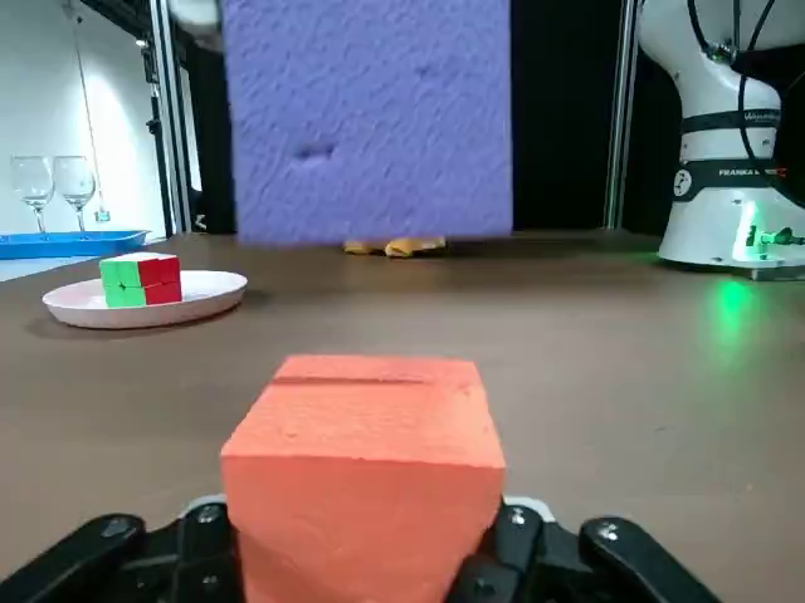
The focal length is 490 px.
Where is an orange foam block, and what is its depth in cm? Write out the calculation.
Location: (365, 465)
Edge pixels: (224, 479), (502, 479)
Apparent size = 502 - 224 = 278 px
Physical size ≈ 5.8 cm
Depth = focal length * physical size / apparent size = 490 * 5.8 / 278 = 10.2 cm
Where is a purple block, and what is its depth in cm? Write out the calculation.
Location: (372, 103)
Edge pixels: (233, 122), (510, 117)
Apparent size = sqrt((510 - 233)^2 + (122 - 117)^2) = 277 px
Physical size ≈ 9.1 cm
Depth = focal length * physical size / apparent size = 490 * 9.1 / 277 = 16.1 cm
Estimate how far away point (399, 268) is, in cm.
72.7
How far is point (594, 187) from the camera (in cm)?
133.4
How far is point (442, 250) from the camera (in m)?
0.914
